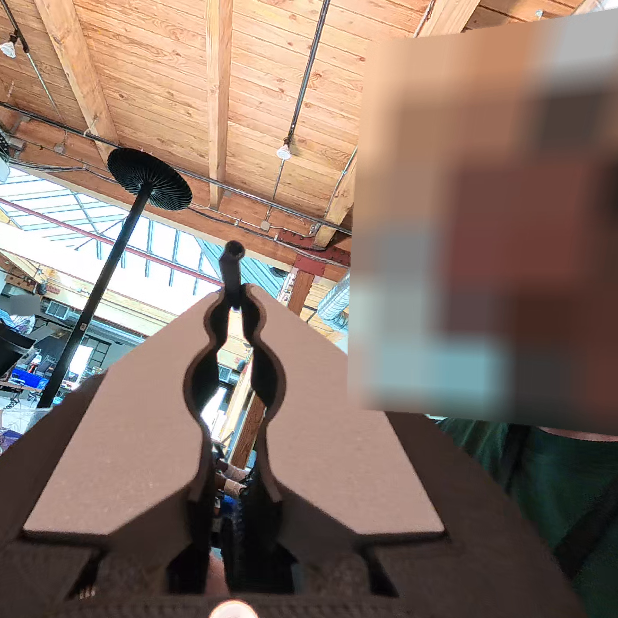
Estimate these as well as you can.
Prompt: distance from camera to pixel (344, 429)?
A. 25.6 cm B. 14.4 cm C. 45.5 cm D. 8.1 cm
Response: D.

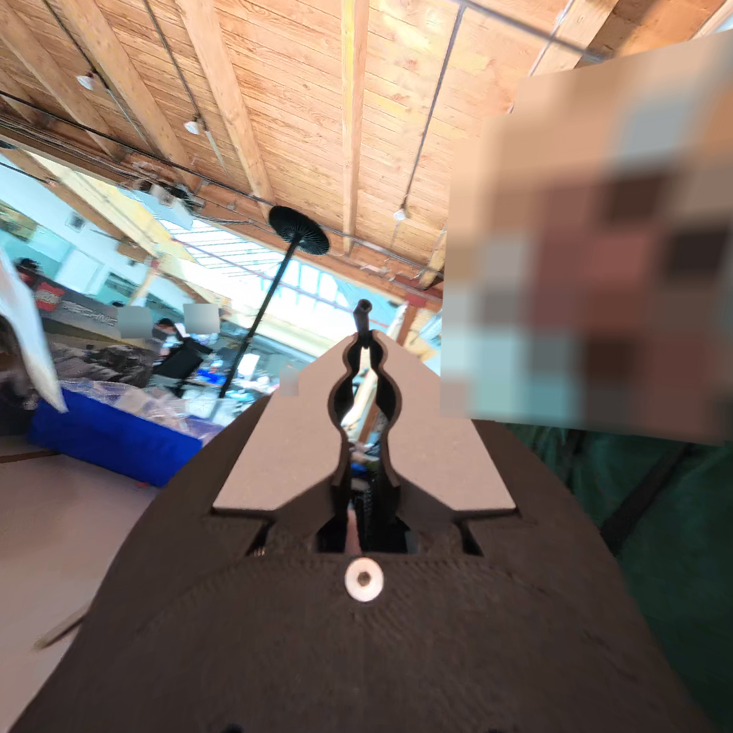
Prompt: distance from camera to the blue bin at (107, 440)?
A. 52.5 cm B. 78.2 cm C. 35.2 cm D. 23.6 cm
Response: A.

